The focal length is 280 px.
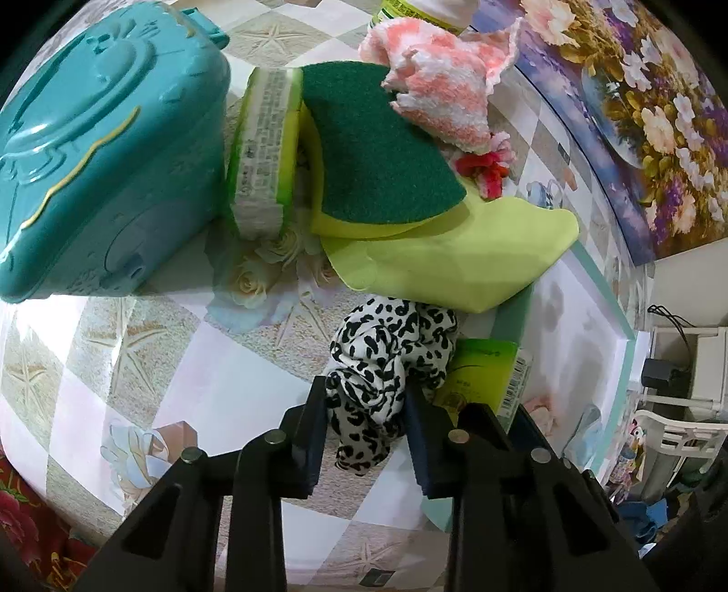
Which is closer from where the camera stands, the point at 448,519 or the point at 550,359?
the point at 448,519

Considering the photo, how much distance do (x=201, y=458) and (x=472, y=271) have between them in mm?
152

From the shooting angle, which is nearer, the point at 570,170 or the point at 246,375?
the point at 246,375

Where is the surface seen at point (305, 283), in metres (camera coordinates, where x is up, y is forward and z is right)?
(0.014, 0.127, -0.026)

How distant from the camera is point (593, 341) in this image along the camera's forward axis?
232mm

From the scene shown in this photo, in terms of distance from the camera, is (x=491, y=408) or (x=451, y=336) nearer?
(x=491, y=408)

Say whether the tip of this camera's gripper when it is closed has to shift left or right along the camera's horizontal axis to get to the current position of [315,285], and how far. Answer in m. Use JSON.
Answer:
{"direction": "left", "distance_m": 0.022}

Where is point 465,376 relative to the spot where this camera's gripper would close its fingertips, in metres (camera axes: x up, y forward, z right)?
(0.003, 0.000, 0.051)

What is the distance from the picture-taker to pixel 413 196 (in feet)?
0.371

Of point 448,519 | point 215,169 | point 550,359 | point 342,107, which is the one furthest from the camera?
point 550,359

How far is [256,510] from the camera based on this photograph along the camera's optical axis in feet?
0.164

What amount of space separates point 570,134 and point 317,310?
1.311 feet

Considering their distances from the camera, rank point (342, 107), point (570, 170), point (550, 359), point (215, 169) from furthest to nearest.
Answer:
point (570, 170)
point (550, 359)
point (342, 107)
point (215, 169)

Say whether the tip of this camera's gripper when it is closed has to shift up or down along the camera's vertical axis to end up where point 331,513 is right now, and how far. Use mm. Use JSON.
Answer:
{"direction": "down", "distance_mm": 80}

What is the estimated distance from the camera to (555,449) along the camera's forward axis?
0.213m

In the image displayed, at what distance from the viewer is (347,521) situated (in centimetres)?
13.3

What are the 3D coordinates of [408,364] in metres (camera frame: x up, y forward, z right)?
(-0.022, 0.116, 0.019)

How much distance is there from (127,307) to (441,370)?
150mm

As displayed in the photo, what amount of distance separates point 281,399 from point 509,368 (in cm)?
10.7

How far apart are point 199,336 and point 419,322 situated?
0.100m

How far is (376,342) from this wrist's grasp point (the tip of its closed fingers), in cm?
2.7

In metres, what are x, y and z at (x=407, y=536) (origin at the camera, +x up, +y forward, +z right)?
(-0.157, 0.149, 0.031)

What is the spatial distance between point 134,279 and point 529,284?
7.83 inches

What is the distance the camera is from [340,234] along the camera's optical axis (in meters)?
0.118

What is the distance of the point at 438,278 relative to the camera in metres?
0.131

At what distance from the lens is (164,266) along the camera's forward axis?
0.102 m

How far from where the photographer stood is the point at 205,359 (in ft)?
0.362
